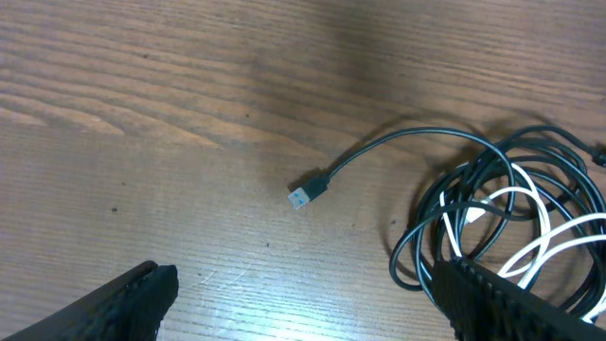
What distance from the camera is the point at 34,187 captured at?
233 millimetres

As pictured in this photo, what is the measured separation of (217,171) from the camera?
0.24 m

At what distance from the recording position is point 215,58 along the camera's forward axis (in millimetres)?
248

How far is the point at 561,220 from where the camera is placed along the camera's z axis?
0.25 metres

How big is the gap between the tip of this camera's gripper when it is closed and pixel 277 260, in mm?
146

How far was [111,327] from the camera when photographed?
6.8 cm

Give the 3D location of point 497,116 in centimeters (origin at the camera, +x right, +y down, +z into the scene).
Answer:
(16.0, -4.6, 25.4)

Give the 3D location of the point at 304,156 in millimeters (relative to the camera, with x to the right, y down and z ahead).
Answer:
(-1, -12, 244)

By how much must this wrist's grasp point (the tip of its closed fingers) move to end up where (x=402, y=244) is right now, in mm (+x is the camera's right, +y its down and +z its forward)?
(73, 21, 132)

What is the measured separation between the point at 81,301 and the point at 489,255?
26.6 cm

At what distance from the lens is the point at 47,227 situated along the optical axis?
0.23 metres

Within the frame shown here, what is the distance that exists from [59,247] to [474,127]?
1.114 feet

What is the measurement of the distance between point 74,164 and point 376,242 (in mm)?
242

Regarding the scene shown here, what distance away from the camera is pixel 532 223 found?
247 millimetres

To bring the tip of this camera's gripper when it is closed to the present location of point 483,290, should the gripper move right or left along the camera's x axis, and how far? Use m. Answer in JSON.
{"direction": "right", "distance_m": 0.044}

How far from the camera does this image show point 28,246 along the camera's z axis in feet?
0.75

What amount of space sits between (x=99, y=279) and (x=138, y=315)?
0.19 meters

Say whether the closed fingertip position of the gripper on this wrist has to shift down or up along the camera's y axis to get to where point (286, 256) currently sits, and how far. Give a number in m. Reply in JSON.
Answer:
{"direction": "down", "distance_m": 0.031}

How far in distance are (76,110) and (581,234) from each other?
1.357 feet

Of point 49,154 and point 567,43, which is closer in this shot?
point 49,154

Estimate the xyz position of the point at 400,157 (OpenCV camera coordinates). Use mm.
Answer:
(76, -11, 247)

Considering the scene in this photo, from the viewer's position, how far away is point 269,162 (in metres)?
0.24

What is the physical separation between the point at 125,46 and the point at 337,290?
0.841 feet
